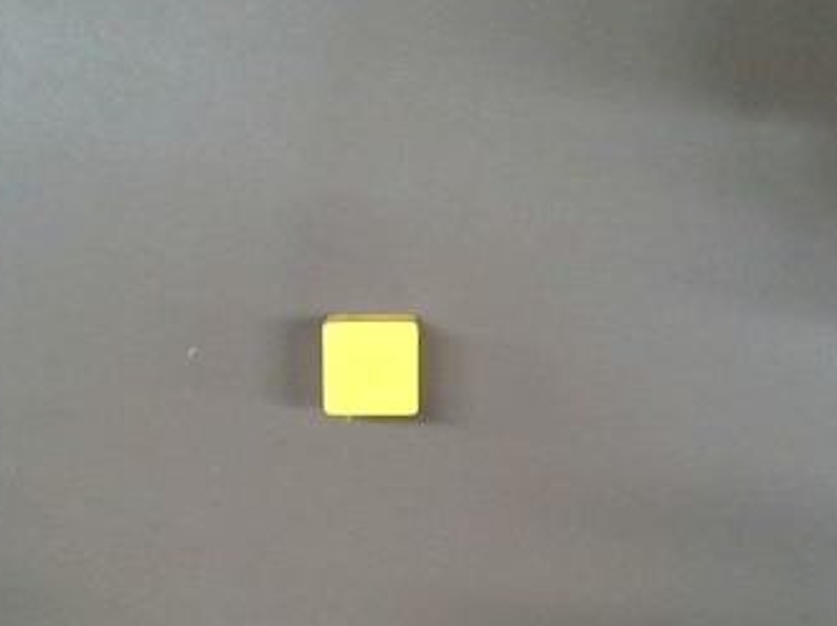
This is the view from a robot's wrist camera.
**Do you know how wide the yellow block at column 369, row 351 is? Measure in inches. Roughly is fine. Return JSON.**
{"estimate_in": 2}

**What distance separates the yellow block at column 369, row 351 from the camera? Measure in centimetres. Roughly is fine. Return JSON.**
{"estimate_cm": 51}

